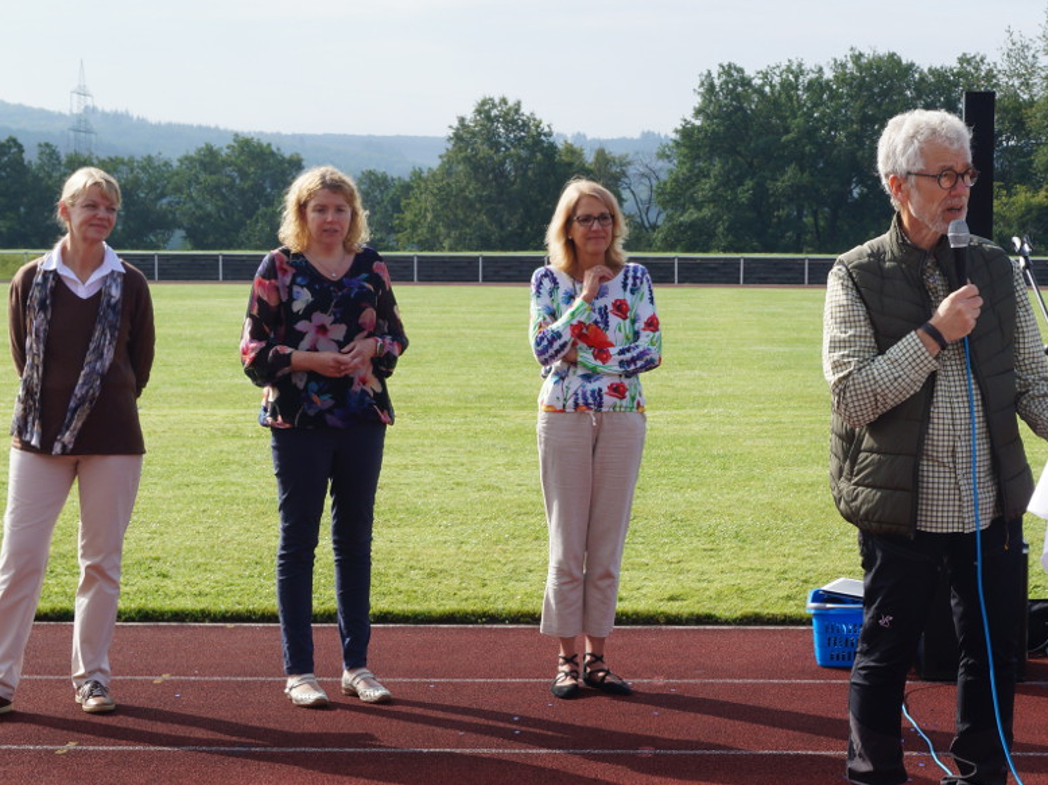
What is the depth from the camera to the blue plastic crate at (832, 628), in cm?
687.9
